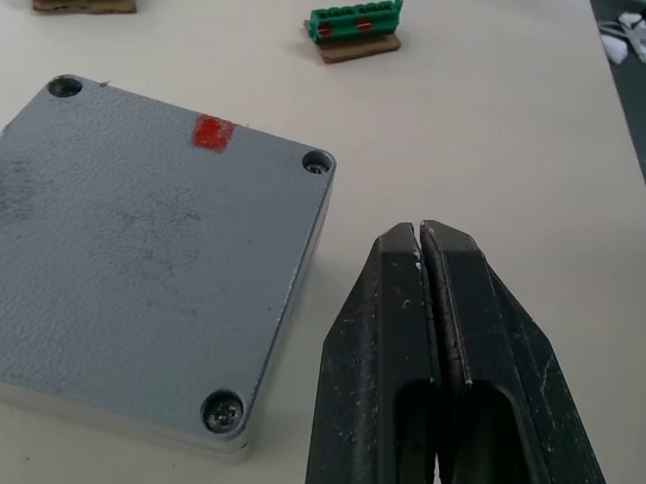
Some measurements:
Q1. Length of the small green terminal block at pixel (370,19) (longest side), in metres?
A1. 0.046

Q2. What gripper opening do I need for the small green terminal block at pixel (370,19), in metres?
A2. 0.016

